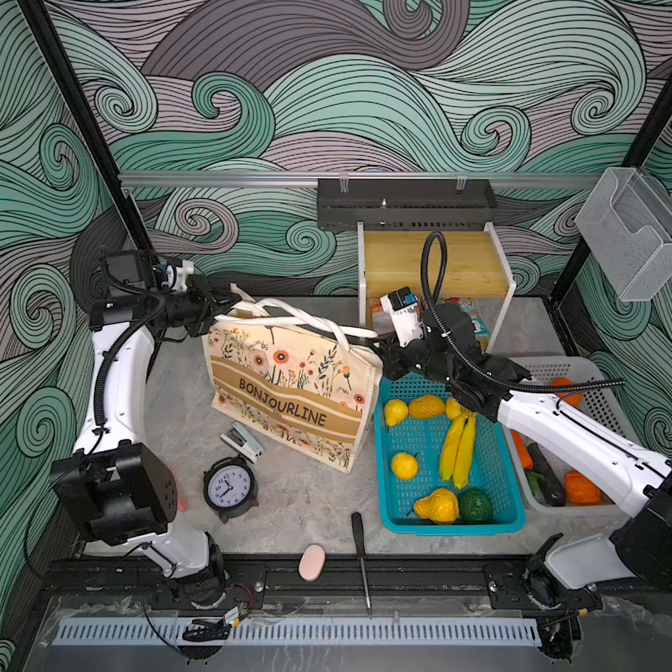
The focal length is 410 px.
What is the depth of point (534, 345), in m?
1.133
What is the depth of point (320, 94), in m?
0.847
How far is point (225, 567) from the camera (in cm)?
71.0
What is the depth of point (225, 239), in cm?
112.4
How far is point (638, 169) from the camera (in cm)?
91.2
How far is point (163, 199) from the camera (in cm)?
102.7
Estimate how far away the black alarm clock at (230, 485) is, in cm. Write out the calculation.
Physical size ~ 10.8 cm
Edge pixels: (206, 496), (254, 474)
Apparent size = sqrt((254 - 206)**2 + (496 - 474)**2) = 53 px
Depth = focal length * physical size / apparent size = 410 * 10.8 / 53 = 83.5 cm
